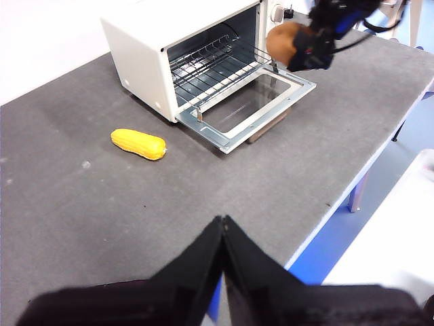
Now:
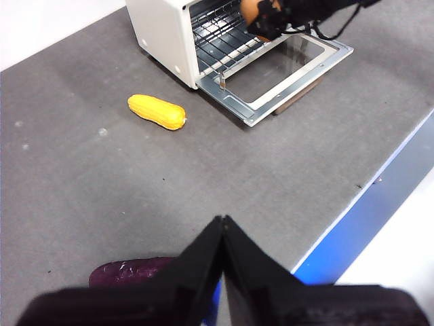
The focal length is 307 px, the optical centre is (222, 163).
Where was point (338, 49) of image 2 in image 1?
[302, 85]
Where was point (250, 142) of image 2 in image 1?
[227, 168]
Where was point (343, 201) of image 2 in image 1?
[314, 219]
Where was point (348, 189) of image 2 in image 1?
[318, 207]
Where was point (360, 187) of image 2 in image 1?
[329, 205]
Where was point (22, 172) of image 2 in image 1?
[5, 206]
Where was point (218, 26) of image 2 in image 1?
[195, 68]
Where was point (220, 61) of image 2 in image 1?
[198, 97]
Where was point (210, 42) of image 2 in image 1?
[188, 81]
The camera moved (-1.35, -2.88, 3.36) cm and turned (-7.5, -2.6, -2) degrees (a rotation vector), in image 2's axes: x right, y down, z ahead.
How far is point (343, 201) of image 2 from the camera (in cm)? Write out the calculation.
In image 1: (314, 219)
Lens distortion: small
Corrected for the turn = (314, 219) rotated by (7.5, 2.6, 2) degrees = (326, 182)
Disparity in y = 182 - 201 = -19 px
Pixels from centre = 182 - 163 = 19 px
Depth = (focal length * move down - pixels from centre * move ahead) / disparity = (307 * (-2.88) - 19 * 3.36) / (-19) = (-884.16 - 63.84) / (-19) = -948 / (-19) = 49.9 cm
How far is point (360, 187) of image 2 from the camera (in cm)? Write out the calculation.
In image 1: (329, 205)
Lens distortion: small
Corrected for the turn = (329, 205) rotated by (7.5, 2.6, 2) degrees = (343, 169)
Disparity in y = 169 - 187 = -18 px
Pixels from centre = 169 - 163 = 6 px
Depth = (focal length * move down - pixels from centre * move ahead) / disparity = (307 * (-2.88) - 6 * 3.36) / (-18) = (-884.16 - 20.16) / (-18) = -904.32 / (-18) = 50.2 cm
